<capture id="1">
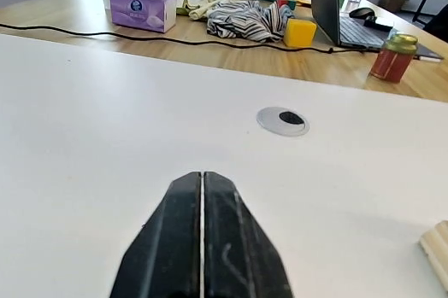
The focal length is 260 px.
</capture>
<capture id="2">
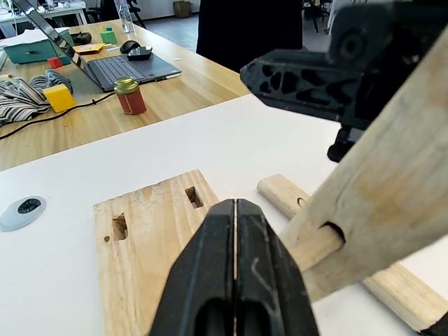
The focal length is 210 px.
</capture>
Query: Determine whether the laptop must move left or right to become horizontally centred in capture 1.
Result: Left.
